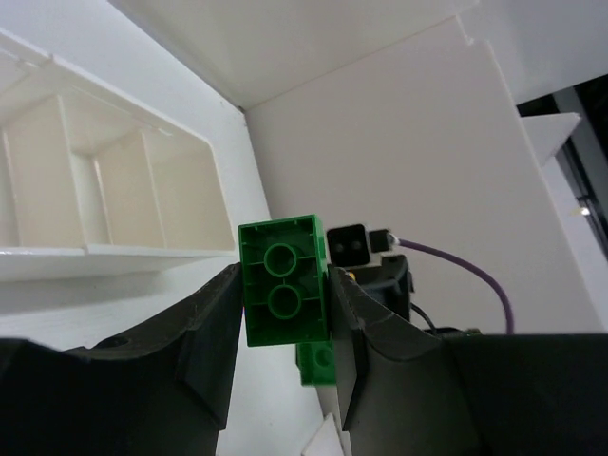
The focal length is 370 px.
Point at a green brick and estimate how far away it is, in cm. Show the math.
Position in the image: (283, 261)
Opposite edges: (280, 220), (290, 343)
Size in pixels = √((290 − 280)² + (343 − 220)²) = 123 px
True size ≈ 4.7 cm
Depth = focal length × true size ÷ size in pixels = 370 × 4.7 ÷ 123 = 14.1 cm
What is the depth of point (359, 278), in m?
0.313
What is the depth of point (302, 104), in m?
0.867
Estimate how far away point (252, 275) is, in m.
0.143
